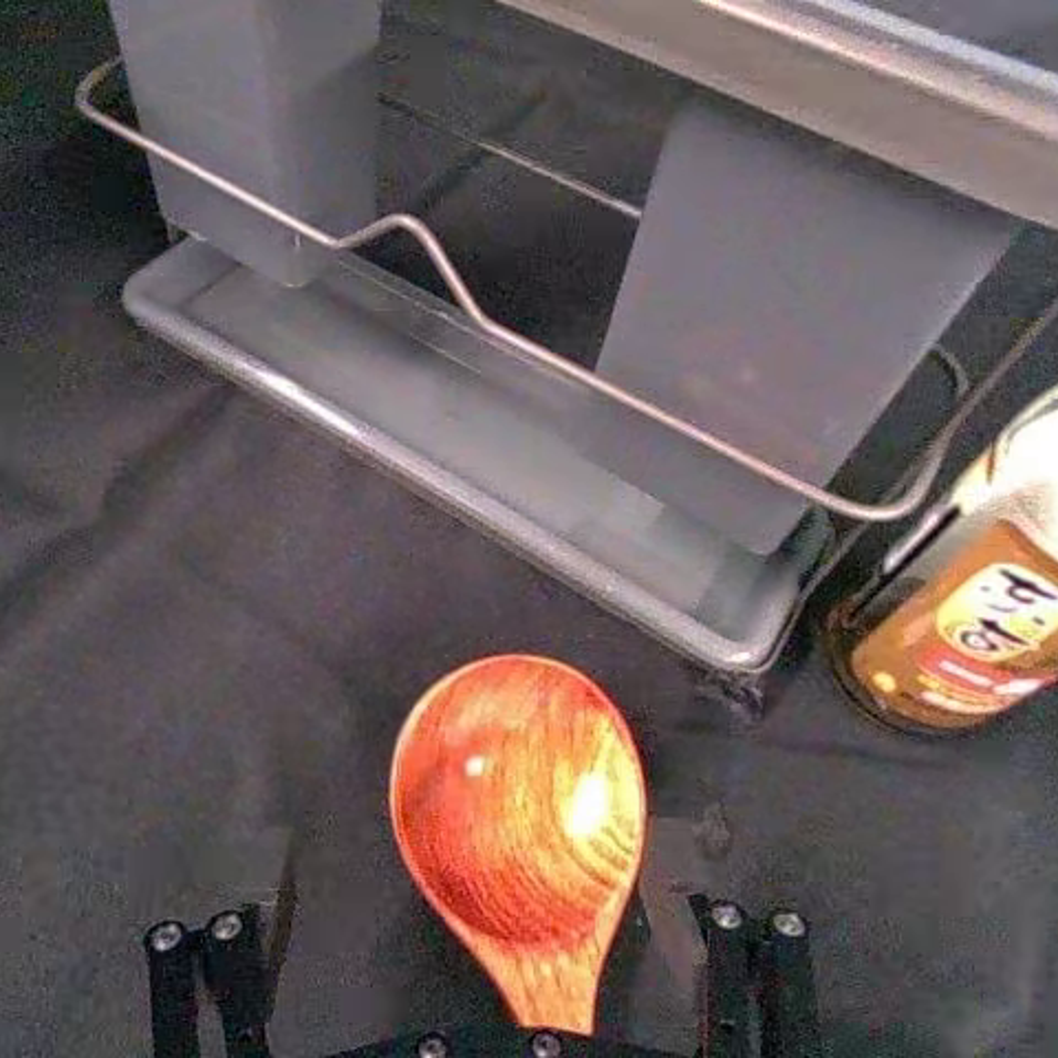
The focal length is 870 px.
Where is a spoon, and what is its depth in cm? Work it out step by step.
Position in the image: (514, 772)
Opposite edges: (490, 975), (542, 659)
Span in the image = √((542 - 490)² + (975 - 659)²) = 320 px
True span ≈ 7.4 cm
Distance = focal length · true span / span in the image = 870 · 7.4 / 320 = 20.1 cm
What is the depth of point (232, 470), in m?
0.277
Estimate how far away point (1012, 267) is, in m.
0.350
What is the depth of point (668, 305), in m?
0.182
